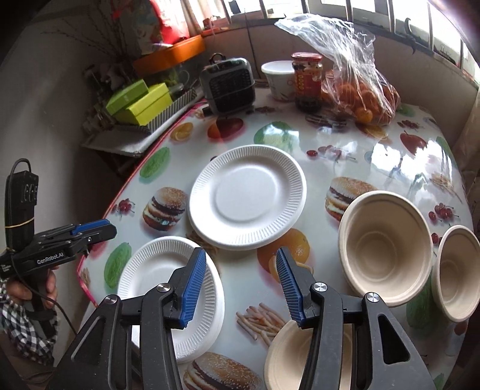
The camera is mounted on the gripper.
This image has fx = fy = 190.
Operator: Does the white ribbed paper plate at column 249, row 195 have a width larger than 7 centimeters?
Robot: Yes.
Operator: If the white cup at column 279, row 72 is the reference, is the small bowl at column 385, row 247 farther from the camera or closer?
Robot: Closer.
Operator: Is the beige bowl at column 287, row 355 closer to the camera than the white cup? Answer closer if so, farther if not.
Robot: Closer.
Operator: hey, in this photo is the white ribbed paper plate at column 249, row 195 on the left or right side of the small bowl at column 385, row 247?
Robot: Left.
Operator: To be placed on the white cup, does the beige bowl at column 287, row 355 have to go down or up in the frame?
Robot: Up.
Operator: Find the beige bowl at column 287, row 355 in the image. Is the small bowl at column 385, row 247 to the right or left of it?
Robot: Right.
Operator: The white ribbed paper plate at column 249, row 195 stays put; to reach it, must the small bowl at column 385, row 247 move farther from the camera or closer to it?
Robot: Farther.
